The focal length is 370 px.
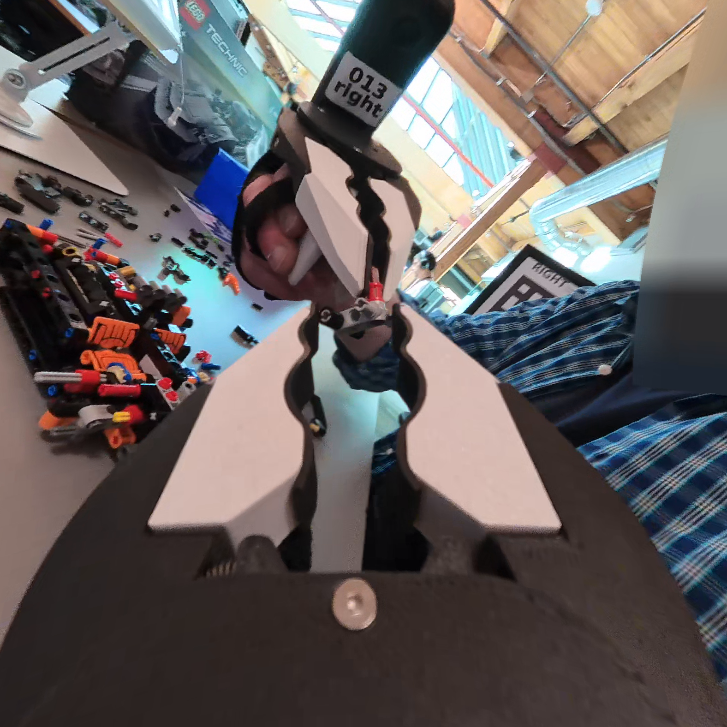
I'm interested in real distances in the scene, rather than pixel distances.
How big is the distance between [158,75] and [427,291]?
8.908ft

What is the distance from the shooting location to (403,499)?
0.07 meters

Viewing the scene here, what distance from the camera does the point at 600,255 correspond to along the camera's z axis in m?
4.29

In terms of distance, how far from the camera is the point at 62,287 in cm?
19.3

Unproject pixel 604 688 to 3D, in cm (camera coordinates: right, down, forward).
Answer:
(2.7, 3.7, 4.5)

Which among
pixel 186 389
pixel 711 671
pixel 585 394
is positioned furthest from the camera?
pixel 585 394

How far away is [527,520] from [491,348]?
428 mm

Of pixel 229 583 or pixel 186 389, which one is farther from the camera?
pixel 186 389

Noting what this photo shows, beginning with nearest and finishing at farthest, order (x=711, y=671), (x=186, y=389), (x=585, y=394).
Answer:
(x=711, y=671), (x=186, y=389), (x=585, y=394)

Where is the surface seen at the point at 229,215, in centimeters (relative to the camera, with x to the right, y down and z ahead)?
(-26.2, -29.0, 70.4)

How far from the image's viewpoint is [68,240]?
10.91 inches

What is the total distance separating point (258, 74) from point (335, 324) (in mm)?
804

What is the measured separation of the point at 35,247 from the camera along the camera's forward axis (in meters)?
0.21

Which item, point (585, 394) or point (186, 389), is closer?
point (186, 389)

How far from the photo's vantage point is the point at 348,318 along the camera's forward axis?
144 millimetres

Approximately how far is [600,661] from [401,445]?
0.138ft

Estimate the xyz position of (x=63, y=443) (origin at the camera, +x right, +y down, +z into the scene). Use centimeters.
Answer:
(-13.5, 3.5, 16.6)

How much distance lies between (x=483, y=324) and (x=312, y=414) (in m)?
0.25

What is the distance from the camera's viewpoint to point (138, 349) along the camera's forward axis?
0.678ft

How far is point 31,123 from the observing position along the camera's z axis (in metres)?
0.35

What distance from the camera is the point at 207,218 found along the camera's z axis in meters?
0.65

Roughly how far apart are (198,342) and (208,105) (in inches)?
23.70
